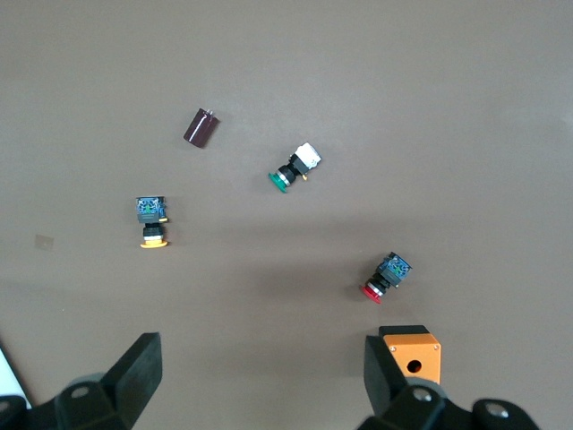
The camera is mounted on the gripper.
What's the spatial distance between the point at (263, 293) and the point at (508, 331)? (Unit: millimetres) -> 410
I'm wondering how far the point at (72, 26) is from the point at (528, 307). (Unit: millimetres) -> 839
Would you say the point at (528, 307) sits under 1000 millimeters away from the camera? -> yes
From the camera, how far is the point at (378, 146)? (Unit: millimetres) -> 530
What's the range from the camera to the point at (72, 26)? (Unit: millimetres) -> 512
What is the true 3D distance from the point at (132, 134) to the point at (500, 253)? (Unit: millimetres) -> 611
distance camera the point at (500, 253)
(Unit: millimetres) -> 551
